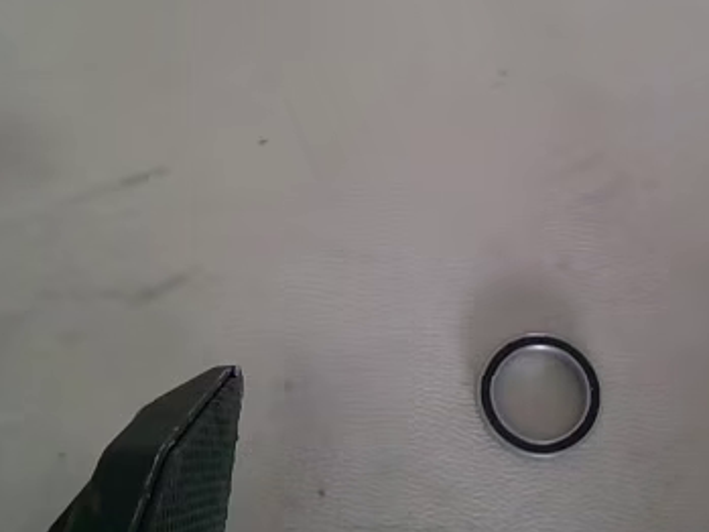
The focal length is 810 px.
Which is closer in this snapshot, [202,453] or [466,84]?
[202,453]

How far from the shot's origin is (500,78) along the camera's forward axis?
0.155 metres

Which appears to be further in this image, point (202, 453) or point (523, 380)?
point (523, 380)

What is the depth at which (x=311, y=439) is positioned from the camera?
0.429ft

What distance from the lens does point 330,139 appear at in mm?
152

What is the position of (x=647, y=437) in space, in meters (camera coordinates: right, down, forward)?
(0.048, 0.028, 0.128)

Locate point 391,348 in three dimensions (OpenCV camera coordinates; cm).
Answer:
(0.6, 1.4, 13.7)

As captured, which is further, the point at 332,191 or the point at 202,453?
the point at 332,191

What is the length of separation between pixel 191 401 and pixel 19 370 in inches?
2.34

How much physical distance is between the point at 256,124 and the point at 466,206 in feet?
0.140

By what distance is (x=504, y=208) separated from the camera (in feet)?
0.476

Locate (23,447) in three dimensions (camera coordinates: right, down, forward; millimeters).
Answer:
(-54, 30, 133)

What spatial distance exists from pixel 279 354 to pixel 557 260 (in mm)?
52

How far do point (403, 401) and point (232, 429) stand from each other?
0.129 feet

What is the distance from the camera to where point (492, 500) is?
0.414ft

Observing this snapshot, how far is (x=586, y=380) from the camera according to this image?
0.127 m

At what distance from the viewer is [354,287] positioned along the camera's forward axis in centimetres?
14.1

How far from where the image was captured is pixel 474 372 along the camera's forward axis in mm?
134

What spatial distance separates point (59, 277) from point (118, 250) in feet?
0.036

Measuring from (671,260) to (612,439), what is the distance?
0.113 feet

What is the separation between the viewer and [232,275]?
143 millimetres
